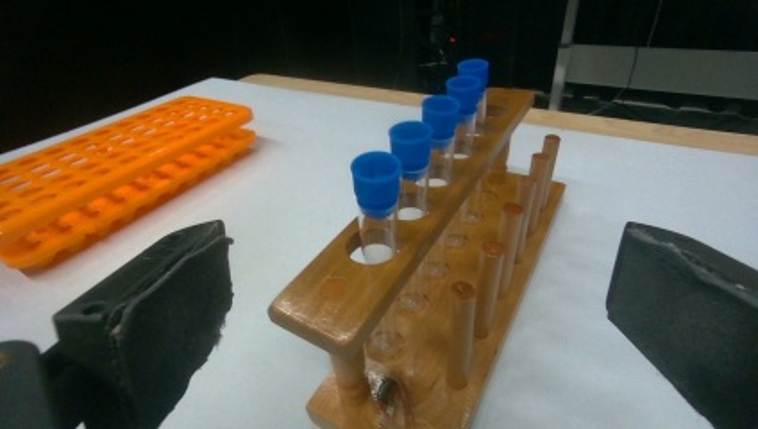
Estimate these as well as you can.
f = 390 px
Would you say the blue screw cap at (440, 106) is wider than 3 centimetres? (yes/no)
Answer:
no
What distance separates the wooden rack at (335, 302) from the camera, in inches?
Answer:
5.3 inches.
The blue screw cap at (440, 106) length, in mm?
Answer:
Best guess, 20 millimetres.
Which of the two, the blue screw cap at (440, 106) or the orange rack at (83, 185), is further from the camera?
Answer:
Probably the orange rack.
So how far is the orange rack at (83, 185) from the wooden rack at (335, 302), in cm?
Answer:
The distance is about 28.1 centimetres.
